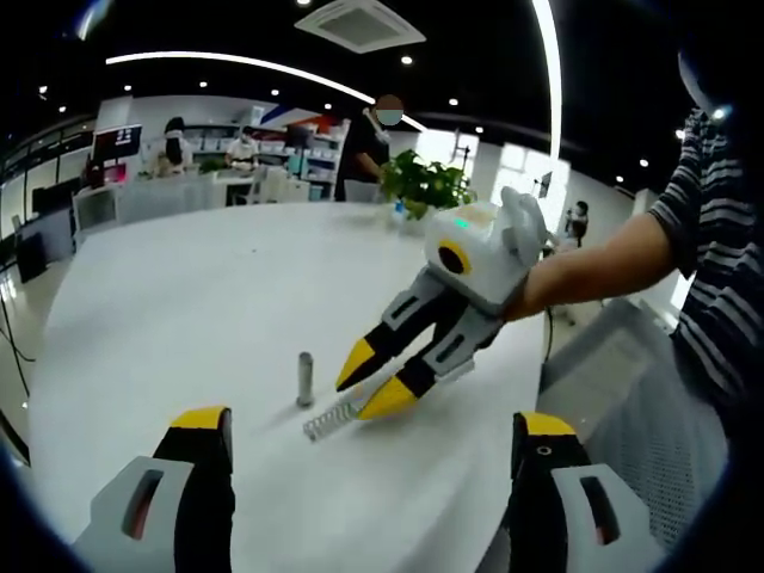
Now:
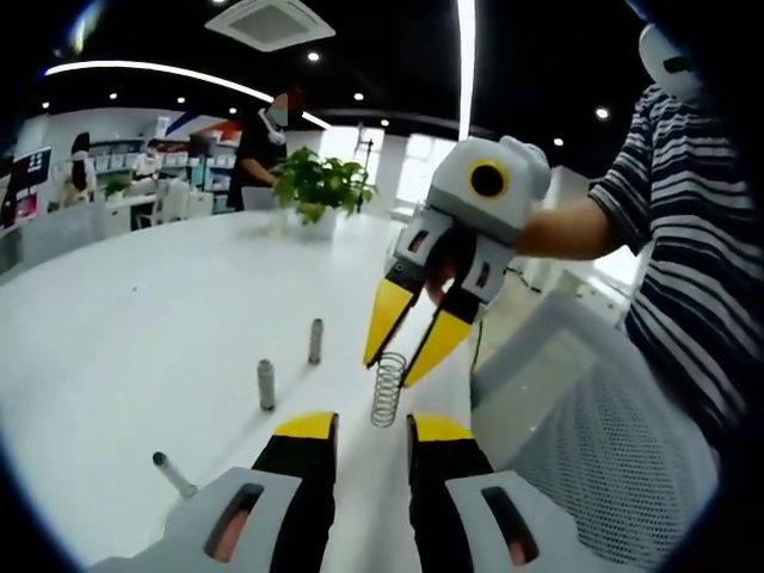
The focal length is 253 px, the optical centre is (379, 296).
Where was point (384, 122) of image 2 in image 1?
[479, 129]
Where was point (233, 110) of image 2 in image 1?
[328, 106]
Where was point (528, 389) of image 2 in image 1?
[588, 377]
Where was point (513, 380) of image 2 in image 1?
[578, 369]
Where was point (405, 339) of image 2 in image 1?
hidden
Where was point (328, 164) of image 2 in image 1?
[433, 167]
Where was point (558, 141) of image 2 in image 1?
[643, 162]
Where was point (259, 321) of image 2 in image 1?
[374, 290]
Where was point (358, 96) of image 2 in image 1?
[453, 101]
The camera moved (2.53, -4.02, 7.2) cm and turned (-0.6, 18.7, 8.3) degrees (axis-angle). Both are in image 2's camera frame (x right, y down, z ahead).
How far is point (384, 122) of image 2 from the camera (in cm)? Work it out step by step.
Same point in image 1: (479, 129)
Lens distortion: too large to triangulate
Depth by eye ~ 420.6 cm
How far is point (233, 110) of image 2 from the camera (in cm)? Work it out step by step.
Same point in image 1: (328, 106)
Lens distortion: too large to triangulate
Depth by eye ~ 341.4 cm
